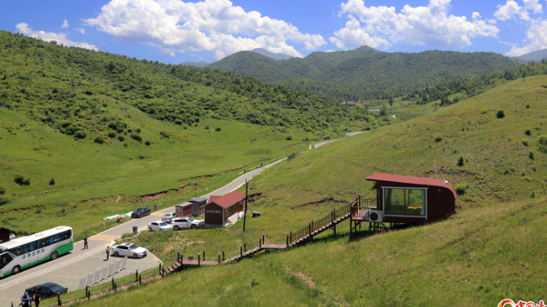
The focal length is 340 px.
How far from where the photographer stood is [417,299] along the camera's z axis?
49.8ft

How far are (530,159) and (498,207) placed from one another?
1836cm

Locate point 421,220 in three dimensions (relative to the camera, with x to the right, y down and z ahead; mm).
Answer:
(10558, 4776, 24814)

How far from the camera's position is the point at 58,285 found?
26213 mm

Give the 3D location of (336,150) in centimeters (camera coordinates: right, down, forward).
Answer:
(1236, -58, 6764)

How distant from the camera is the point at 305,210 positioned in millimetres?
42313

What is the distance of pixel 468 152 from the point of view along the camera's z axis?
41.0 meters

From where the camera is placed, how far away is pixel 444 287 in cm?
1542

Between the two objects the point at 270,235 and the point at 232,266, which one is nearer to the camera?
the point at 232,266

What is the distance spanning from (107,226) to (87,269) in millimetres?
18234

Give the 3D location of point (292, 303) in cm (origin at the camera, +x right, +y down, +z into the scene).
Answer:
(97, 758, 1744)

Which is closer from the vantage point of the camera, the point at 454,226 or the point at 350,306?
the point at 350,306

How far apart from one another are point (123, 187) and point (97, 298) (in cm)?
5214

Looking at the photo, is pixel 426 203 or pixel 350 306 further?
pixel 426 203

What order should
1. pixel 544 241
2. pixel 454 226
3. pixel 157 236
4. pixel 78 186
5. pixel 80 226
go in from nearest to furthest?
pixel 544 241, pixel 454 226, pixel 157 236, pixel 80 226, pixel 78 186

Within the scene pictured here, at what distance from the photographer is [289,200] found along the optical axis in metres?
47.2

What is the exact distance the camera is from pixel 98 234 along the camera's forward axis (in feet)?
149

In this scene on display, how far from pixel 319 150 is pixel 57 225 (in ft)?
163

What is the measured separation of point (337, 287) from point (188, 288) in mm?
9990

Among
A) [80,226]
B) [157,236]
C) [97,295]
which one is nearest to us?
[97,295]

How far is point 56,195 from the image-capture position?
66947 millimetres

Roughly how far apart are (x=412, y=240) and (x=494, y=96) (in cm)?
4912

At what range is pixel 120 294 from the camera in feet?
77.9
